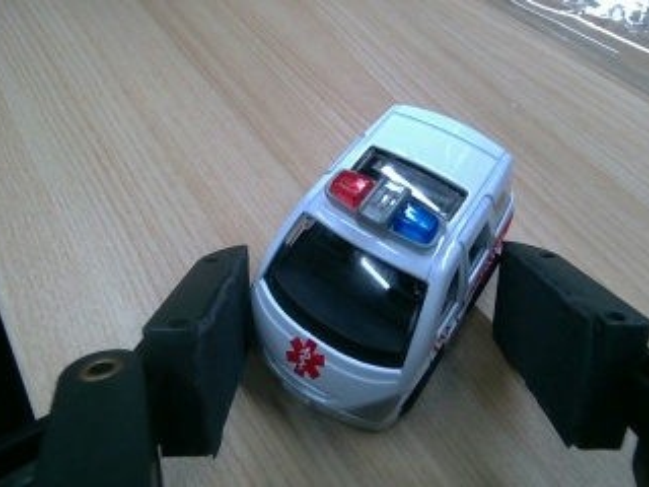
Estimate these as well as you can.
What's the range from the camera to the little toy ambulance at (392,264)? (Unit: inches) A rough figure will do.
About 3 in from the camera.

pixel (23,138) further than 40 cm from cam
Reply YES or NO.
NO

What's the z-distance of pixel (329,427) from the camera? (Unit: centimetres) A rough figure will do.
It's roughly 10 cm from the lens.

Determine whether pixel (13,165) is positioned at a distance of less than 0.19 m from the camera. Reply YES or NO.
YES

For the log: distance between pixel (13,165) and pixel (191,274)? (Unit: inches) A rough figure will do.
About 4 in.

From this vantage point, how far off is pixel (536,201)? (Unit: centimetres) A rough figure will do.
It's 12 cm away.

